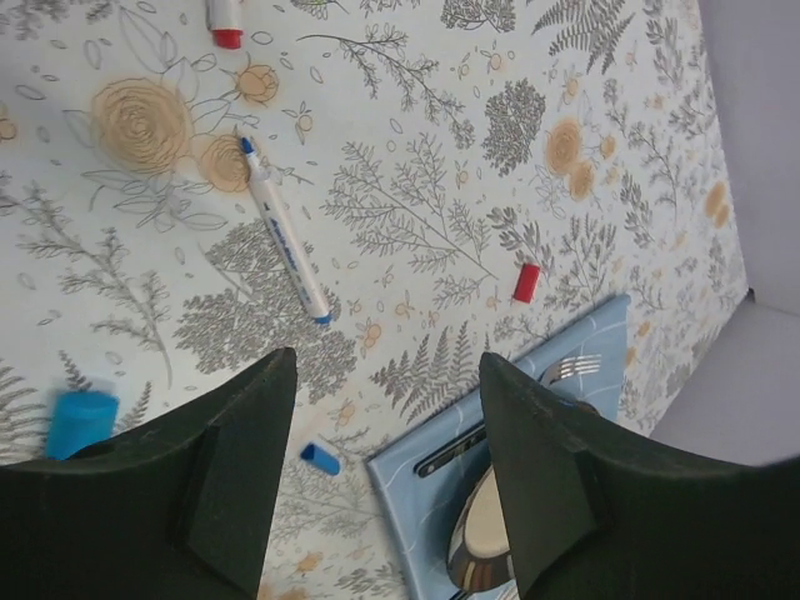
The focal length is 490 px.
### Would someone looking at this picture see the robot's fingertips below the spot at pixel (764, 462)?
No.

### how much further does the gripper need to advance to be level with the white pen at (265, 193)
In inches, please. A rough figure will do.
Only counting the approach direction, the white pen at (265, 193) is forward of the fingertip plane by 5 in.

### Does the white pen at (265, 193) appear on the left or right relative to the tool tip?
The white pen at (265, 193) lies to the gripper's left.

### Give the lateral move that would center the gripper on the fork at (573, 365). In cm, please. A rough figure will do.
The horizontal offset in the image from the tool tip to the fork at (573, 365) is 18 cm to the right.

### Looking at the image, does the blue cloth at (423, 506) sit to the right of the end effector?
yes

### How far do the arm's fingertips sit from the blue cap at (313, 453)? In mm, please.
The Euclidean distance from the gripper fingertips to the blue cap at (313, 453) is 199 mm.

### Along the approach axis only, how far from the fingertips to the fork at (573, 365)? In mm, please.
The fork at (573, 365) lies ahead of the gripper tips, along the gripper axis, by 177 mm.

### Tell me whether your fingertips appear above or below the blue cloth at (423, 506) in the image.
The fingertips appear above the blue cloth at (423, 506) in the image.

